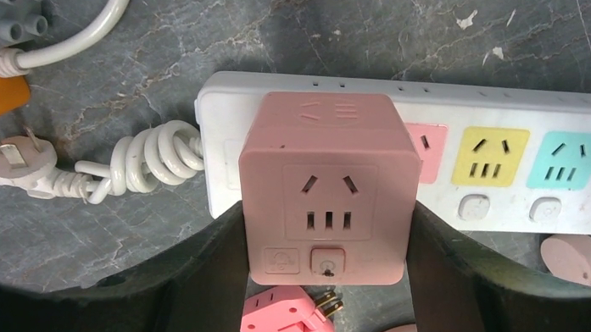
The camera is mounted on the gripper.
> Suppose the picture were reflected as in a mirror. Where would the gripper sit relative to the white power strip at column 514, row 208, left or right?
right
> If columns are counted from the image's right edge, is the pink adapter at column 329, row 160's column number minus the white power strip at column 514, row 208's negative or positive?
positive
